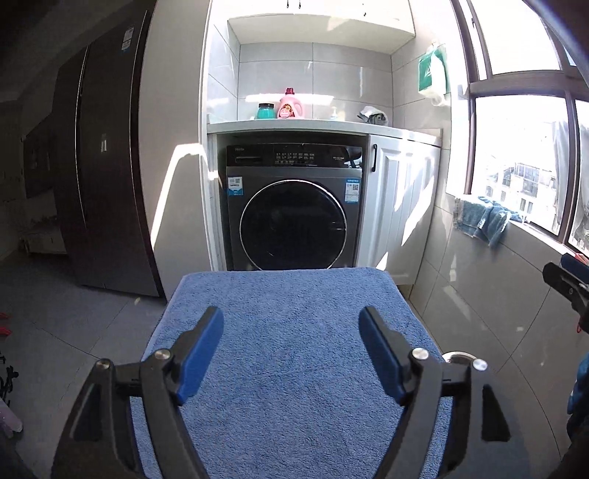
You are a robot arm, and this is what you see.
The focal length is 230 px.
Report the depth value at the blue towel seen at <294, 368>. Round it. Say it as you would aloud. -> Thirty-five centimetres
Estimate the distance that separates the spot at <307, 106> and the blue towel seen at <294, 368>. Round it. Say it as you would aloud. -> One hundred fifty-three centimetres
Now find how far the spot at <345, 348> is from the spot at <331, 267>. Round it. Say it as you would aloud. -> Seventy centimetres
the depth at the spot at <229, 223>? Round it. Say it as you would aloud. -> One hundred one centimetres
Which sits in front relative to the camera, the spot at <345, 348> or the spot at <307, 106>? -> The spot at <345, 348>
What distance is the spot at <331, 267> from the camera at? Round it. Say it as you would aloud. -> One hundred eight centimetres
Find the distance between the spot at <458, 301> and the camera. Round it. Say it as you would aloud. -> Seventy-nine centimetres
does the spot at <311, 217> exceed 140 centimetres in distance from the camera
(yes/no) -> No
